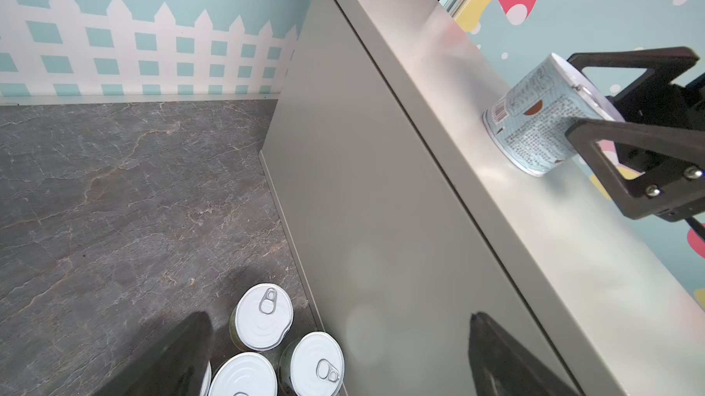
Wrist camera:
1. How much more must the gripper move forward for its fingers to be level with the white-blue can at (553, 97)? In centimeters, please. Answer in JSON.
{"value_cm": 13.0}
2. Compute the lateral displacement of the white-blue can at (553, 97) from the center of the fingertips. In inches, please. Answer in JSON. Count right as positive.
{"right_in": 6.2}
